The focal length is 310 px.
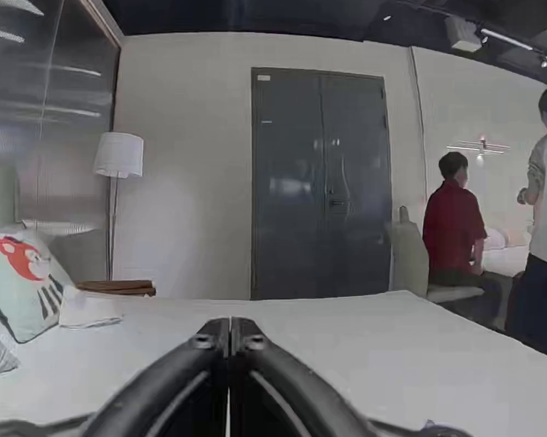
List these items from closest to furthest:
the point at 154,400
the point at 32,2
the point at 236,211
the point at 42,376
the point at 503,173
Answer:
1. the point at 154,400
2. the point at 42,376
3. the point at 32,2
4. the point at 236,211
5. the point at 503,173

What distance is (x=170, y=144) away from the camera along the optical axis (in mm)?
2730

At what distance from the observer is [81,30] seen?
5.966 feet

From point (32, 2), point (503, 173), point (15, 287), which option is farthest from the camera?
point (503, 173)

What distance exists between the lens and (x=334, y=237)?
3001 mm

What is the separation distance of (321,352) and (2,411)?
0.782 meters

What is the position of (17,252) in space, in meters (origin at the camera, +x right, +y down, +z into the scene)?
(-0.825, 0.130, 0.781)

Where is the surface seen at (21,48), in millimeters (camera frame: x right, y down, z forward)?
(-1346, -920, 1130)

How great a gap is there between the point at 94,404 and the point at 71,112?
209.9 cm

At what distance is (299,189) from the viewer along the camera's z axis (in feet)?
9.632

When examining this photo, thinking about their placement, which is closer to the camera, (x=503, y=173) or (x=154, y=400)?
(x=154, y=400)

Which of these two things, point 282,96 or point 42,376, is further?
point 282,96

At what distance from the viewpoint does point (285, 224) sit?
115.14 inches

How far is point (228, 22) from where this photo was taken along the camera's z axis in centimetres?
276.7

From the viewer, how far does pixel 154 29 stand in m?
2.650

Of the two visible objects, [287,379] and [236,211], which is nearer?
[287,379]

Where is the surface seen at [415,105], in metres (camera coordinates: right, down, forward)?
(1.599, -1.204, 3.099)

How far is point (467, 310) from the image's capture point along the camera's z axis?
162.4cm

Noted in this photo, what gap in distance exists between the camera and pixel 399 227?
1.609 meters

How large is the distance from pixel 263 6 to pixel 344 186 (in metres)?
1.882

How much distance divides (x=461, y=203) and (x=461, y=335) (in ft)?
3.631

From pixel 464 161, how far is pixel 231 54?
231.8 cm

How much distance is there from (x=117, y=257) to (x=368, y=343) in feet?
8.109
